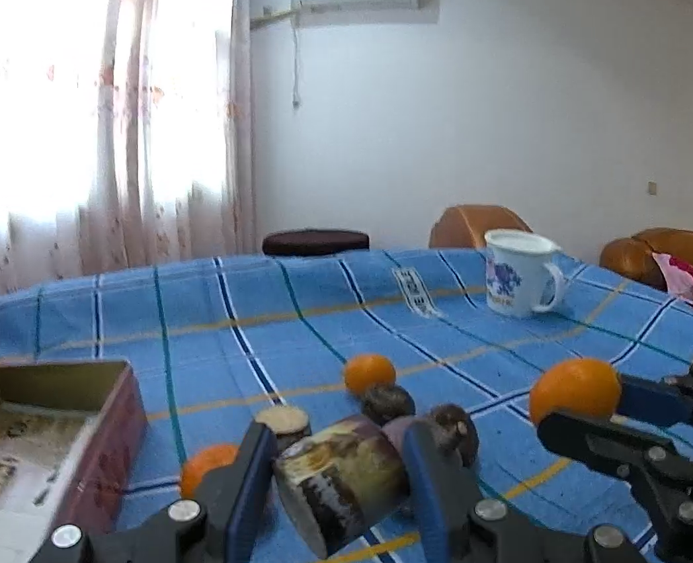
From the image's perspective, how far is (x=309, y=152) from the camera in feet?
8.518

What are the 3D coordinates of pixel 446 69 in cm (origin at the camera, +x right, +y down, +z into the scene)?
(65.0, -141.5, 235.1)

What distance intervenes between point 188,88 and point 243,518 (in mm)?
2164

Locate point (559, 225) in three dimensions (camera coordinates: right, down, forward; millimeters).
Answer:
(1457, -417, 2490)

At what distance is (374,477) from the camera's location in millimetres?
94

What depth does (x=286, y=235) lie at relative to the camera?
7.670 ft

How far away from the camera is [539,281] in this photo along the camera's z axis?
475mm

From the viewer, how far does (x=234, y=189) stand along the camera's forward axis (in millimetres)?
2324

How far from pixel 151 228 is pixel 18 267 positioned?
706 mm

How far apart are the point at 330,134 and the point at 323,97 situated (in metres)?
0.267

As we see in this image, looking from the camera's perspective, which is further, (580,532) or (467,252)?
(467,252)

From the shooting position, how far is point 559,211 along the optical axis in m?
2.470

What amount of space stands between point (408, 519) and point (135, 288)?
0.393 meters

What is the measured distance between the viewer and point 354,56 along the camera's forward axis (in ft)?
7.896

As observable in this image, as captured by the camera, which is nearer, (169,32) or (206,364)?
(206,364)

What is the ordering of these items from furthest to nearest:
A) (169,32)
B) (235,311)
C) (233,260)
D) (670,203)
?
(670,203) → (169,32) → (233,260) → (235,311)

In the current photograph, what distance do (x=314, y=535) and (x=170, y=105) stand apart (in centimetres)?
199.0

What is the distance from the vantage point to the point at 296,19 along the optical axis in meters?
2.370

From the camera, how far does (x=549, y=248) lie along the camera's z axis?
47.2 cm

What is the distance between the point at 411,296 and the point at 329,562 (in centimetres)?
39.0

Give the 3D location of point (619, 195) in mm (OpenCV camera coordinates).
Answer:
(1941, -677, 2376)

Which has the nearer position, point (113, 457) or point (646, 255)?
point (113, 457)

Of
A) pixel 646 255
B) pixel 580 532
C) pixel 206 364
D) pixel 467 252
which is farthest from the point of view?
pixel 646 255
